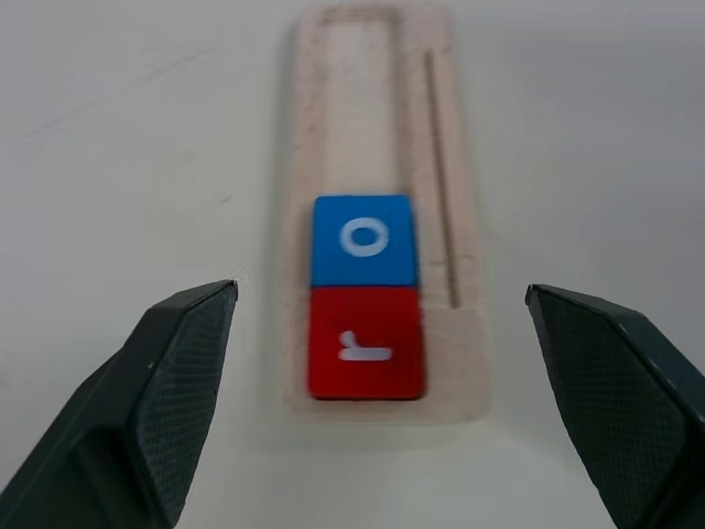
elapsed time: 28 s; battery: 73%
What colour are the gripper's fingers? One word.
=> Black
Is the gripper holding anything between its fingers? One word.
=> No
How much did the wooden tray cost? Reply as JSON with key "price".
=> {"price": "can't tell from the photo"}
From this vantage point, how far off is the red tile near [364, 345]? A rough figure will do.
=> about 124 millimeters
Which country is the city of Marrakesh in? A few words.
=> It's in Morocco
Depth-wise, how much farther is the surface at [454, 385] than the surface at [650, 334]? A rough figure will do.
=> about 56 millimeters
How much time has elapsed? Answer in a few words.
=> 28 seconds
